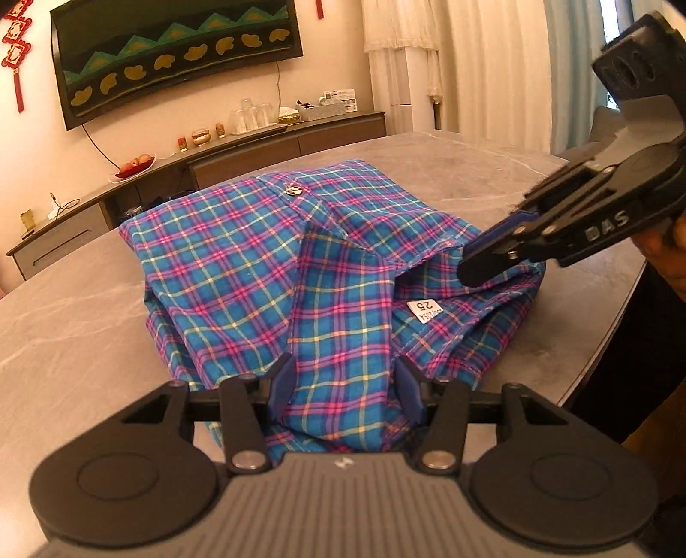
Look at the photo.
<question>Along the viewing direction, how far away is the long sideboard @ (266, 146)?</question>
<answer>5.1 feet</answer>
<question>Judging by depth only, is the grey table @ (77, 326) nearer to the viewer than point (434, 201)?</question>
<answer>Yes</answer>
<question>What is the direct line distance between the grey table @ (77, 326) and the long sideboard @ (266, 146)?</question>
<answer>4.9 feet</answer>
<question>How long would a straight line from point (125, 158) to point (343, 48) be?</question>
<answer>5.1 feet</answer>
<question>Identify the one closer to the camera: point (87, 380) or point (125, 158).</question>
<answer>Point (87, 380)</answer>
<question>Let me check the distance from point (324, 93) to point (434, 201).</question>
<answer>6.0 feet</answer>
